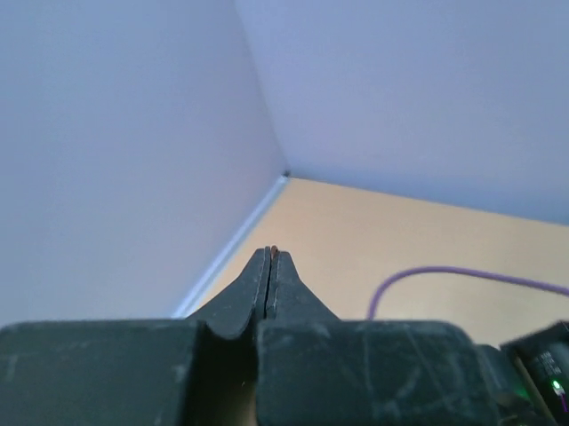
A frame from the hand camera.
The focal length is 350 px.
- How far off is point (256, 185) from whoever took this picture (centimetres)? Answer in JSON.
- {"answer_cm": 85.4}
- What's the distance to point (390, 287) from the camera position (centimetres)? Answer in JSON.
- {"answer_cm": 66.1}
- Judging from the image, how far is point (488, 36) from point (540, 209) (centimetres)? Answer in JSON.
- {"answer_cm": 35.7}
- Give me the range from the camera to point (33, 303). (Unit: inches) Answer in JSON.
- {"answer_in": 19.1}
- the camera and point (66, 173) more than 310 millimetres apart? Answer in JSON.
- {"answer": true}
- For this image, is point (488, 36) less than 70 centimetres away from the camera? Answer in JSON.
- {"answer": true}
